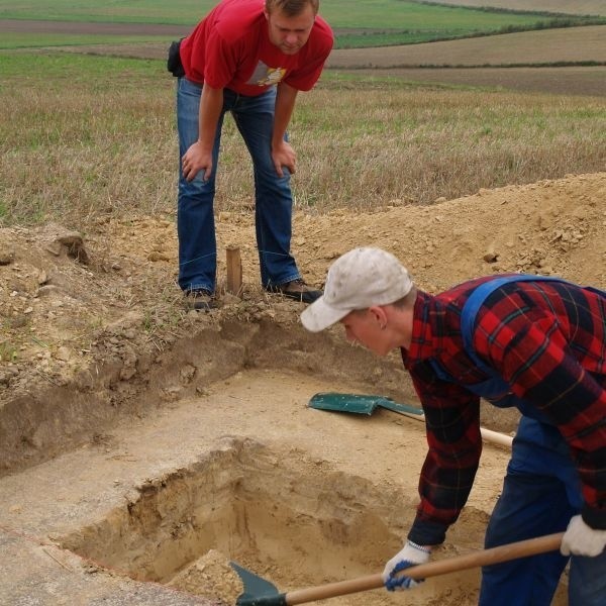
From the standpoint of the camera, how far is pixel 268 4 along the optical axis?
14.6 ft

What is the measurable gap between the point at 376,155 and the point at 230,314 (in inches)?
221

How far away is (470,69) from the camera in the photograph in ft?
94.6

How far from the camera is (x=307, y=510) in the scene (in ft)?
16.2

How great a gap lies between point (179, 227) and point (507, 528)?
295cm

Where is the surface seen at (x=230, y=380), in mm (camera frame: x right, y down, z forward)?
(-454, 486, 5820)

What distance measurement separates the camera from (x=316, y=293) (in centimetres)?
600

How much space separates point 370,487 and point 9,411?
6.13ft

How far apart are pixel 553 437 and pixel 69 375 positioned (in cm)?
278

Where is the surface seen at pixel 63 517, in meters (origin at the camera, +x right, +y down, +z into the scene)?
(-1.10, 0.99, 4.25)

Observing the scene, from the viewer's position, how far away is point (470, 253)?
22.2ft

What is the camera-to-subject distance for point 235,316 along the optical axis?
581 cm

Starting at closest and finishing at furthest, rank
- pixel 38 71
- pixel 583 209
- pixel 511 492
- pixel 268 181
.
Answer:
1. pixel 511 492
2. pixel 268 181
3. pixel 583 209
4. pixel 38 71

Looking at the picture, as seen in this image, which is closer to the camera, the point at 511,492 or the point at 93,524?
the point at 511,492

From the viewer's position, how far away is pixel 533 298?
2656mm

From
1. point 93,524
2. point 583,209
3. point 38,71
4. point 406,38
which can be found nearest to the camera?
point 93,524

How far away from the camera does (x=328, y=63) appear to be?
31.5 meters

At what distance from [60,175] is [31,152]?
1694mm

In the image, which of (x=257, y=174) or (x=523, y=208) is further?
(x=523, y=208)

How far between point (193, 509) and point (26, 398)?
1.03 m

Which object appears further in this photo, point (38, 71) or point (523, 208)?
point (38, 71)

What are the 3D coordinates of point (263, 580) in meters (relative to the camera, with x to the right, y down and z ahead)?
(-0.17, 1.18, 3.95)

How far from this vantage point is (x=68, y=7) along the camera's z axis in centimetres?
6488
